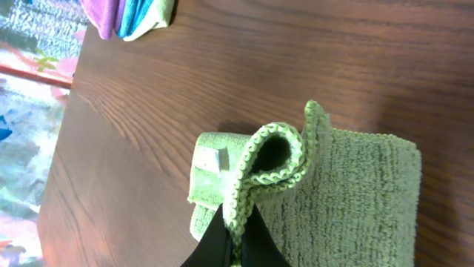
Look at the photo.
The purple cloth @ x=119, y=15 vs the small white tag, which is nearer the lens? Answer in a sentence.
The small white tag is nearer.
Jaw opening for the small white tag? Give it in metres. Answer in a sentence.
It's about 0.020m across.
